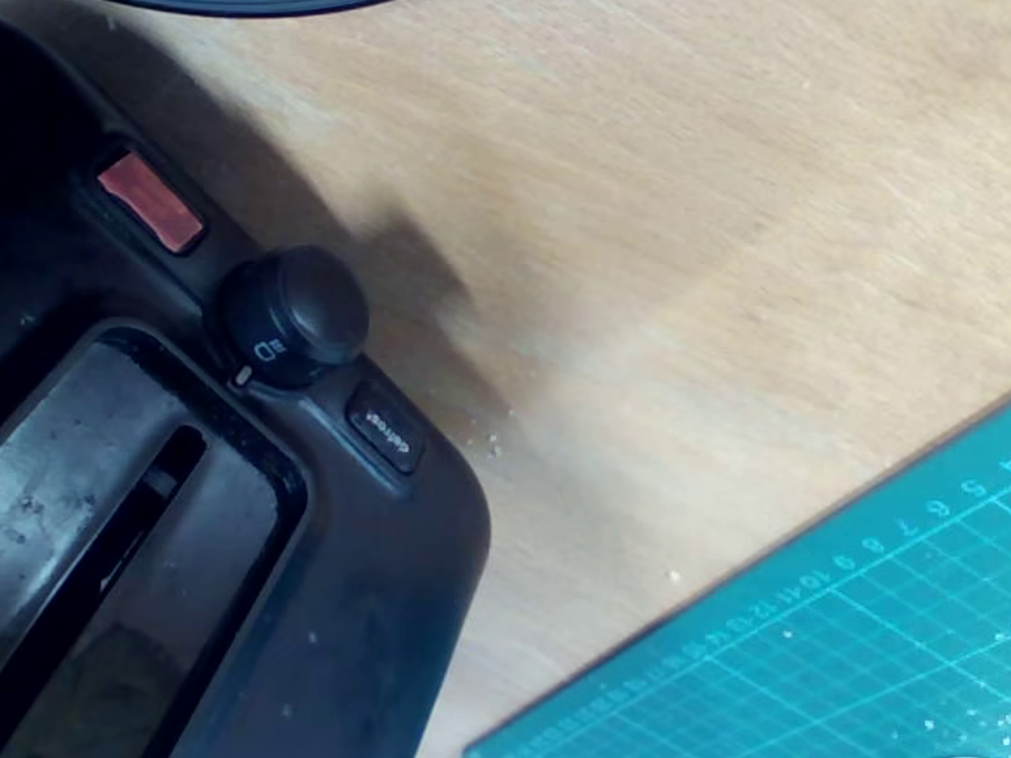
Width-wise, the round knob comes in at 3.9cm.
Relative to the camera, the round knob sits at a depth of 26.7cm.
